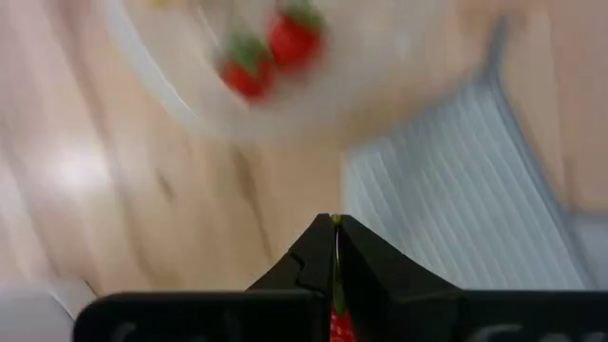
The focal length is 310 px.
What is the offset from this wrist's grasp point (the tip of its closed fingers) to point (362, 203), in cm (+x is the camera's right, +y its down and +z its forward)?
(2.9, 0.2, 10.9)

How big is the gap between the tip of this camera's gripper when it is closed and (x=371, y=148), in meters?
0.11

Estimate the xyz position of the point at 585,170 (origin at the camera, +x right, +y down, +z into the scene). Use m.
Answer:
(0.177, -0.002, 0.193)

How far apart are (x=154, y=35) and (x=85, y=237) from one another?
19.3cm

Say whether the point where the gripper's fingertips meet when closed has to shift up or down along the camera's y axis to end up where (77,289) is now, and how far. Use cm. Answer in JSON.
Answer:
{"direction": "down", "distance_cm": 8.7}

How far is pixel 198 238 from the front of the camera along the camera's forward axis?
0.26 metres

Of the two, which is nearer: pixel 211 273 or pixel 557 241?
pixel 557 241

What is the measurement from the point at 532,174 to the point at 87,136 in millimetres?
345

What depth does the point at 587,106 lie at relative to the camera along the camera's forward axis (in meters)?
0.19

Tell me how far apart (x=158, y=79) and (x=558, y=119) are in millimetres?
284

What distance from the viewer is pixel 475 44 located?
0.634 feet

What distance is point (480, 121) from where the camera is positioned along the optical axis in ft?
0.64

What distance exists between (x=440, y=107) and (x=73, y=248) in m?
0.34

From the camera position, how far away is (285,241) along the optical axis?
24.4cm

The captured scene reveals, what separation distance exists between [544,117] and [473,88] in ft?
0.16

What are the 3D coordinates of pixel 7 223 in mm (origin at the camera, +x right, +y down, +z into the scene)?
(-293, 48, 298)

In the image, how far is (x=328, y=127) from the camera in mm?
218

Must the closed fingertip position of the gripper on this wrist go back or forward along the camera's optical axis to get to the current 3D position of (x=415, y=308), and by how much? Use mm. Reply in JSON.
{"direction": "back", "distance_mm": 64}

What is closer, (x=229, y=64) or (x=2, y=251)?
(x=229, y=64)

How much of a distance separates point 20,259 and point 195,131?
23.7 centimetres

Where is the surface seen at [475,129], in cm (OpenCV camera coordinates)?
(10.8, -2.8, 19.5)

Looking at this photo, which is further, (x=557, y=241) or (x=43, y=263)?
(x=43, y=263)

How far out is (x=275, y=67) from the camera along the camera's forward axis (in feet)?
0.67

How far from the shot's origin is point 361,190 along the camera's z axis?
216 millimetres

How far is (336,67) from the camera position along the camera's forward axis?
0.21 meters
